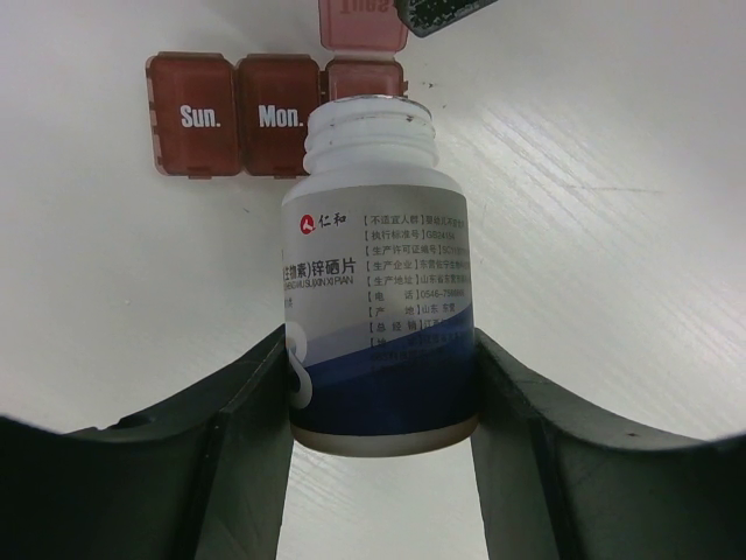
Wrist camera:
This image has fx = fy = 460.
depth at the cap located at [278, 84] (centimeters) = 15.1
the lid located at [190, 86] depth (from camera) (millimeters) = 149
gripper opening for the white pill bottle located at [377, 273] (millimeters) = 46
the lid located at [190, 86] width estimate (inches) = 1.1
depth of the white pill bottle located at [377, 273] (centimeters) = 10.0
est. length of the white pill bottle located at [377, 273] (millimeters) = 84
